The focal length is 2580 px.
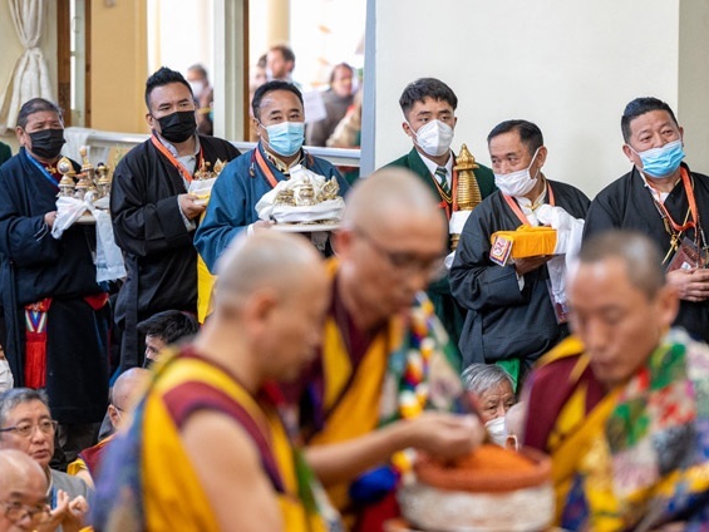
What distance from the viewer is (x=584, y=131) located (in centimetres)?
1309

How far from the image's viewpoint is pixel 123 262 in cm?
1380

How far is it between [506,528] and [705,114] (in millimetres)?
7598

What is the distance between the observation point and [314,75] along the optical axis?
2926 cm

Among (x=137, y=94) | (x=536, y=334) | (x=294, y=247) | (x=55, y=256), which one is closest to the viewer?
(x=294, y=247)

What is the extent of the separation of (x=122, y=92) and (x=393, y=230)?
15.9m

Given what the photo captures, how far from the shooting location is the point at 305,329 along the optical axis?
5109 millimetres

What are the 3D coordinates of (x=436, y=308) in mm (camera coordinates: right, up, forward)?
(396, -204, 12520)

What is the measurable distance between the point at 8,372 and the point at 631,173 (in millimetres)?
3385

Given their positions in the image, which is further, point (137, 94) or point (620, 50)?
point (137, 94)

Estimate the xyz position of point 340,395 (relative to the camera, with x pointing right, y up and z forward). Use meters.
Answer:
(-0.03, -0.29, 5.84)

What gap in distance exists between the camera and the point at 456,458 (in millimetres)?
5553

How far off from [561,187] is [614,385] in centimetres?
613

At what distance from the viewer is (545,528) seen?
556 centimetres

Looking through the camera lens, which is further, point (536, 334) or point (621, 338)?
point (536, 334)

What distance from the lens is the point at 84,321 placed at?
46.8 feet

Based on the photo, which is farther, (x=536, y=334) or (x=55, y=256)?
(x=55, y=256)

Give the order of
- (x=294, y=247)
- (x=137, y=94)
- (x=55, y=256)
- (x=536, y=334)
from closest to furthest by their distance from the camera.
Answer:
(x=294, y=247) < (x=536, y=334) < (x=55, y=256) < (x=137, y=94)

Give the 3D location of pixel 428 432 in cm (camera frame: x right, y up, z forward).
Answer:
(16, -35, 548)

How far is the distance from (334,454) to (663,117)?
5.88 meters

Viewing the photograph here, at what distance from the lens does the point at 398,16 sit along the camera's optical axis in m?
14.5

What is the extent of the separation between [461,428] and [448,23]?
877 centimetres

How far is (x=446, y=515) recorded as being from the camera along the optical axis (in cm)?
545
